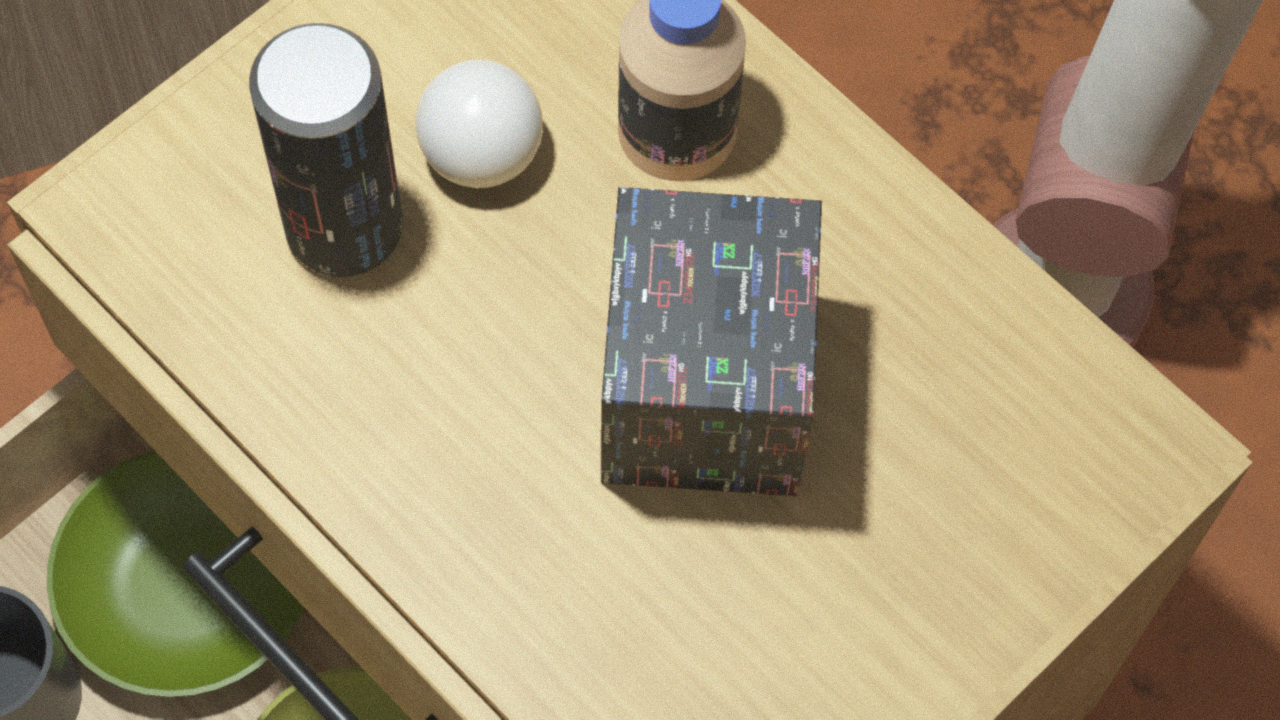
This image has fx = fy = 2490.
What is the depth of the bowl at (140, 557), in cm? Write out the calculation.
True size ≈ 12.7 cm
Edge pixels: (118, 465), (173, 695)
Apparent size = √((173 − 118)² + (695 − 465)²) = 236 px
Depth = focal length × true size ÷ apparent size = 2490 × 12.7 ÷ 236 = 134.0 cm
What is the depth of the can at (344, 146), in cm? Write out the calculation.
True size ≈ 5.2 cm
Edge pixels: (267, 163), (390, 136)
Apparent size = √((390 − 267)² + (163 − 136)²) = 126 px
Depth = focal length × true size ÷ apparent size = 2490 × 5.2 ÷ 126 = 102.8 cm
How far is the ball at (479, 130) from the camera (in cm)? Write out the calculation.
True size ≈ 5.6 cm
Edge pixels: (479, 60), (479, 187)
Apparent size = 187 − 60 = 127 px
Depth = focal length × true size ÷ apparent size = 2490 × 5.6 ÷ 127 = 109.8 cm
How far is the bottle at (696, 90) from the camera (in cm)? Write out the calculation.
True size ≈ 5.3 cm
Edge pixels: (618, 90), (740, 90)
Apparent size = 740 − 618 = 122 px
Depth = focal length × true size ÷ apparent size = 2490 × 5.3 ÷ 122 = 108.2 cm
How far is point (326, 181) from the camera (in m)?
1.022
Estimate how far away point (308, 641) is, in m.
1.285
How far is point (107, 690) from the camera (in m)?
1.272
